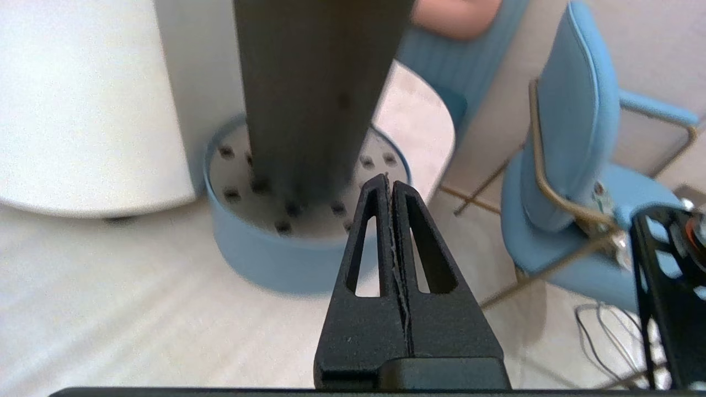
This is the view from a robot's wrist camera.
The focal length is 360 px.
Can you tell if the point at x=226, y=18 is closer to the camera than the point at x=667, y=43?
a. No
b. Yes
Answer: b
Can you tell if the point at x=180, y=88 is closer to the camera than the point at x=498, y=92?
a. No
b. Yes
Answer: b
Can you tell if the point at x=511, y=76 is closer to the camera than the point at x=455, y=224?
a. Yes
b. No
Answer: a
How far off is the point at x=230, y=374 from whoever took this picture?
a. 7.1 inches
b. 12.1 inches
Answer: a
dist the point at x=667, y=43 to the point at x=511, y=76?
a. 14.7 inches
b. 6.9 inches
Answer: a
